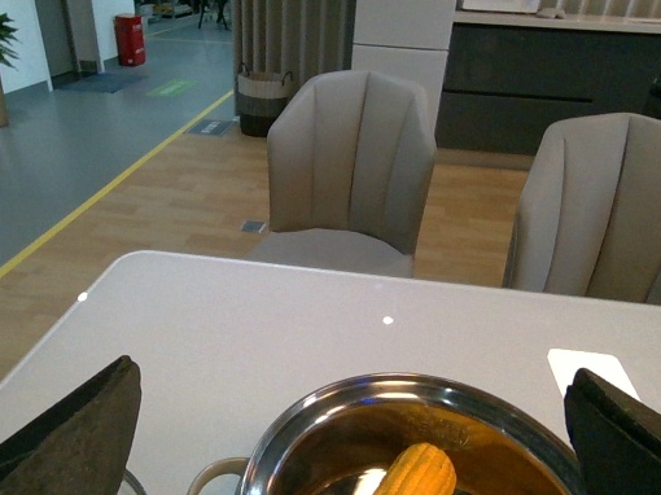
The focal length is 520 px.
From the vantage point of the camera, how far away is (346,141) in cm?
142.7

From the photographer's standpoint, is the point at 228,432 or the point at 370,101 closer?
the point at 228,432

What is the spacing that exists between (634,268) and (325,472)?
1.035 m

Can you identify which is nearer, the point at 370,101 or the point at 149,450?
the point at 149,450

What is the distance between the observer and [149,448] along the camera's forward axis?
0.498 m

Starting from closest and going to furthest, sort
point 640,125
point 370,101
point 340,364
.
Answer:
1. point 340,364
2. point 640,125
3. point 370,101

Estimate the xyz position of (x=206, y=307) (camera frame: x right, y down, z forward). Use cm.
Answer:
(-17.7, 8.6, 72.7)

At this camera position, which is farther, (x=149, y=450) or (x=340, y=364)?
(x=340, y=364)

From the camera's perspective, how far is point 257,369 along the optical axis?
2.019 feet

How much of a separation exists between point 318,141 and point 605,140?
0.689 m

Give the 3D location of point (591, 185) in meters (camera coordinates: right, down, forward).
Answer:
(0.545, -0.128, 1.113)

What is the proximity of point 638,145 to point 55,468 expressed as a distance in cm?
124.5

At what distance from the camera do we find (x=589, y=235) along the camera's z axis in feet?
3.767

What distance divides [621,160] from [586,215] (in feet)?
0.425

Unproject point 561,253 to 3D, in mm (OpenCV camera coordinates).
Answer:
(508, 14, 1164)

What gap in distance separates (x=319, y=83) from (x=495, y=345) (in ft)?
3.004

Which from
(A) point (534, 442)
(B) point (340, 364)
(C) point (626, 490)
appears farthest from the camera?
(B) point (340, 364)

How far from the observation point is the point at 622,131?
1097 millimetres

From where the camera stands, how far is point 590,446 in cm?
9.3

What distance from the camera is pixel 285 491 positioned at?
1.167ft

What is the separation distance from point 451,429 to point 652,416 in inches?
13.17

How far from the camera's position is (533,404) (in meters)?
0.590

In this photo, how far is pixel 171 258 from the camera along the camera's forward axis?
84.9cm
